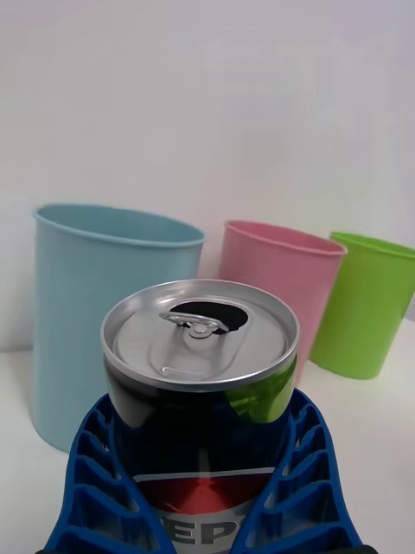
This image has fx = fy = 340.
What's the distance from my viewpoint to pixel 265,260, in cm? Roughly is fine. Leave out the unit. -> 39
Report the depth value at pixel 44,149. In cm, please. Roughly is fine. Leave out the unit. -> 41
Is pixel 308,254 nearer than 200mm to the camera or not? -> No
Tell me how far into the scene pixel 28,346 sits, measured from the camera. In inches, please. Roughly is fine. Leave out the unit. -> 19
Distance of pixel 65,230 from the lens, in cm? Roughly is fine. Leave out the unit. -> 26
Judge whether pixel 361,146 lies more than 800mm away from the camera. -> No
